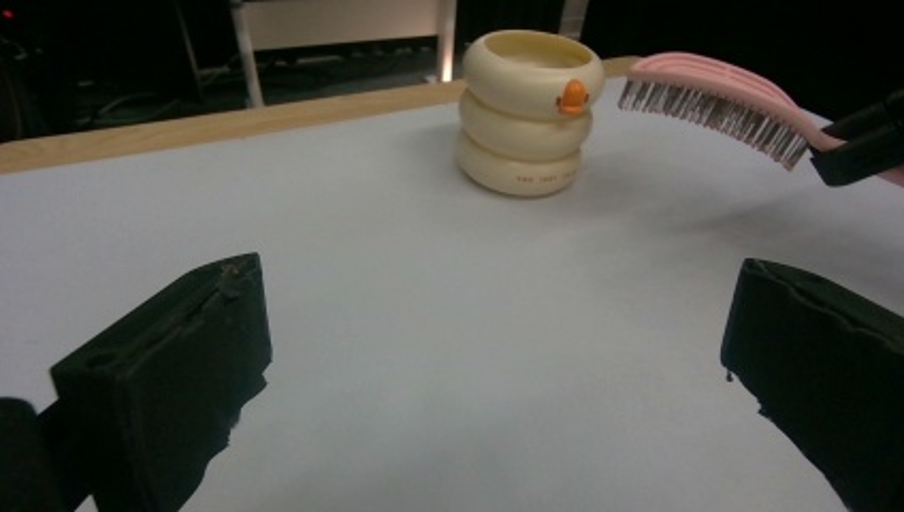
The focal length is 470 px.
will need to grip the holder located at (x=527, y=109), how wide is it
~0.099 m.
Quick one: depth of the brush located at (x=717, y=103)?
~0.280 m.
